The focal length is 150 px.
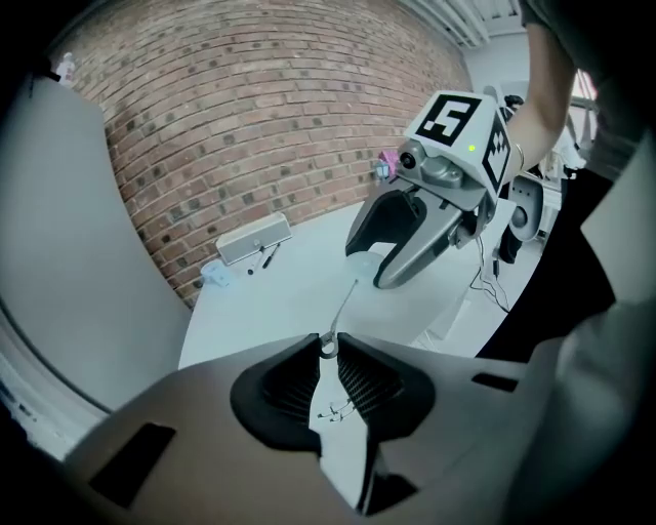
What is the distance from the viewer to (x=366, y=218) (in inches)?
6.90

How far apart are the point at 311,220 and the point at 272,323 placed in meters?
0.50

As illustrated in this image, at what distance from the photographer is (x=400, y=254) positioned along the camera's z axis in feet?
0.42

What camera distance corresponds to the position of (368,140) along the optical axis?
66.4 centimetres

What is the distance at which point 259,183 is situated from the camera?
0.53m

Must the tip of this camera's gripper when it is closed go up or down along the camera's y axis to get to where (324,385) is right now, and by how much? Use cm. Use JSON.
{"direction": "down", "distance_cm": 8.7}

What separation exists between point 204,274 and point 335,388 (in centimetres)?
43.5

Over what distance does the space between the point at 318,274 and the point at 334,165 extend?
56.3 cm

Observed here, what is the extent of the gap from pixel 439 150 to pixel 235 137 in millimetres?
639

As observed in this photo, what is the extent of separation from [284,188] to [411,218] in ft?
1.82

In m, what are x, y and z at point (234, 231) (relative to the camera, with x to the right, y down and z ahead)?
(-0.355, -0.110, 0.538)

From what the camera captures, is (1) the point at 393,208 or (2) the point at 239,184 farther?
(2) the point at 239,184

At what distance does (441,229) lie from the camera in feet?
0.36

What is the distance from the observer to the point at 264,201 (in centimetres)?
57.0

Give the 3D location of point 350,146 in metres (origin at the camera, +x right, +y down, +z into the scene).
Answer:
(0.110, -0.541, 0.634)

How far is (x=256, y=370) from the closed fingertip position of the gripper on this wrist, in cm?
6.9

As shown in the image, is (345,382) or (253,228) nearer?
(345,382)

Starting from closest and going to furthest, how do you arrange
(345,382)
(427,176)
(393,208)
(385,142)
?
(345,382) → (427,176) → (393,208) → (385,142)

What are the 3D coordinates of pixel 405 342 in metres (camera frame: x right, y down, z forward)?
(0.097, 0.103, 0.167)

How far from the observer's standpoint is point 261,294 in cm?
30.3

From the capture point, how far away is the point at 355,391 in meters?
0.08

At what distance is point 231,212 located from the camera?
20.68 inches

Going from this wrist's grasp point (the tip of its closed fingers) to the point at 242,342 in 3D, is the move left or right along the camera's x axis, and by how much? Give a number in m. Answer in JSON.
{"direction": "left", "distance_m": 0.141}

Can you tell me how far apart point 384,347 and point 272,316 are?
0.718 feet

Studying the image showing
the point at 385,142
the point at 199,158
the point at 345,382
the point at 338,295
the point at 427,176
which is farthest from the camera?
the point at 385,142

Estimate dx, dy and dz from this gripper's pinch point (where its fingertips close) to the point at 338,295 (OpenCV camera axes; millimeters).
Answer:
(12, 8, 150)

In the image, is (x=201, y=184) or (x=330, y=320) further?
(x=201, y=184)
